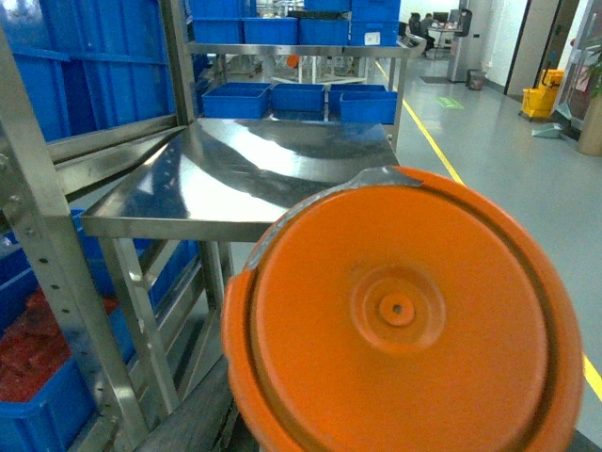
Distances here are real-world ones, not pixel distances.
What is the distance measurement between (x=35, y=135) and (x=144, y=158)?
1.134ft

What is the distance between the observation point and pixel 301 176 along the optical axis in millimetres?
761

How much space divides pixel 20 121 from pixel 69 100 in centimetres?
37.6

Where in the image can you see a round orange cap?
(404, 320)

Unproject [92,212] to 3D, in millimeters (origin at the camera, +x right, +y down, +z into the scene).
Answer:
(-341, -35, 596)

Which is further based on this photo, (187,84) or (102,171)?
(187,84)

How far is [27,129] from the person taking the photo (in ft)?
1.56

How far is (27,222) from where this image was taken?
1.670ft

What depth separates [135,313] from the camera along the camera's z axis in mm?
695

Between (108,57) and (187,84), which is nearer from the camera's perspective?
(108,57)

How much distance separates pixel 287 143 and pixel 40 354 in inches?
28.82

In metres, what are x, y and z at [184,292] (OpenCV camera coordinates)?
(-0.405, 0.191, 1.239)

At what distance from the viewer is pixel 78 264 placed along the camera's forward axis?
1.926 ft

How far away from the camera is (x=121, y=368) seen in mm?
729

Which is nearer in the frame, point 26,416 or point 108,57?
point 26,416

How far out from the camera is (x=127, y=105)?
2.896ft

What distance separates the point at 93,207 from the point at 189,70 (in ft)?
1.92

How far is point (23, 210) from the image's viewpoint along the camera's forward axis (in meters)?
0.50
